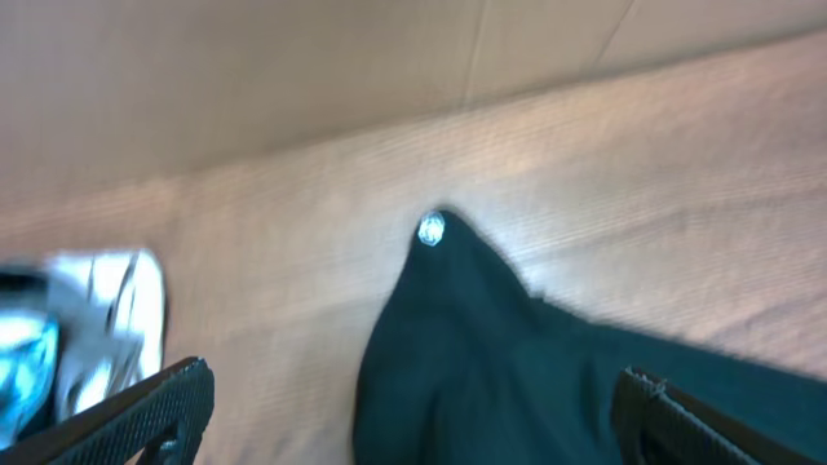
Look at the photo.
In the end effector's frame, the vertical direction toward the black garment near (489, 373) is down.
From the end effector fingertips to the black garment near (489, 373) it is 0.27 meters.
